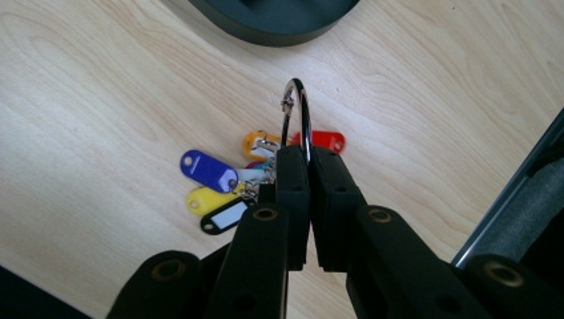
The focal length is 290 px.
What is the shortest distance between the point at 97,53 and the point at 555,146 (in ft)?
4.749

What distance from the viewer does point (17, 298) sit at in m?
0.206

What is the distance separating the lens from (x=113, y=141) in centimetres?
21.1

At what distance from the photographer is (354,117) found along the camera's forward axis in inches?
9.71

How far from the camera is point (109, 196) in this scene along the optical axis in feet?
0.701

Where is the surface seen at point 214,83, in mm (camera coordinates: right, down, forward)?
(-51, -59, 222)

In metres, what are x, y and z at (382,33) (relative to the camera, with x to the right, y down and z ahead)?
(0.086, -0.107, 0.246)

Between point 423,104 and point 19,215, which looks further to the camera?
point 423,104

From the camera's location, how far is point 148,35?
0.689 feet

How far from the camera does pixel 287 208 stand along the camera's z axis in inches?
3.19

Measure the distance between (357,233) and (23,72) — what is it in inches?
9.65

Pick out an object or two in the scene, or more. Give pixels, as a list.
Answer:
- metal key ring (298, 110)

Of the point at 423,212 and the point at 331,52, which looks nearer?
the point at 331,52

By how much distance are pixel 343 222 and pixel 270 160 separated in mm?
152

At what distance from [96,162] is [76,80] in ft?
0.196

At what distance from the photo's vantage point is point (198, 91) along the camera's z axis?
220 mm

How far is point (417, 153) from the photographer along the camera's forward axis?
0.857 ft
